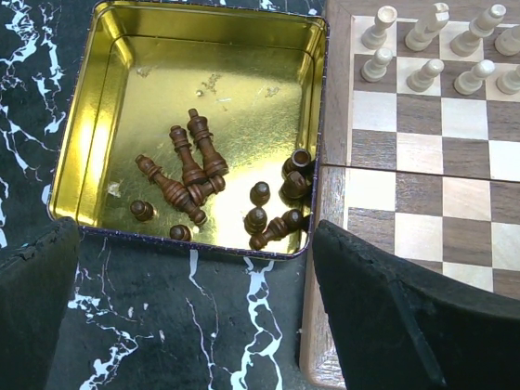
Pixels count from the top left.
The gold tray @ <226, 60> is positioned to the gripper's right.
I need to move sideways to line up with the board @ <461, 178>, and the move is 7.0 inches to the right.
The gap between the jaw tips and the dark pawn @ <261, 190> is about 5.7 inches.
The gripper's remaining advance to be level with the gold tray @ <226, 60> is 7.9 inches.
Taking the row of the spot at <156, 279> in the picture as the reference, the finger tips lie above it.
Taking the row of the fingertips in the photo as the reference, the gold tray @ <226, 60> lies above it.
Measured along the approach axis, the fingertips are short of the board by 3.6 inches.
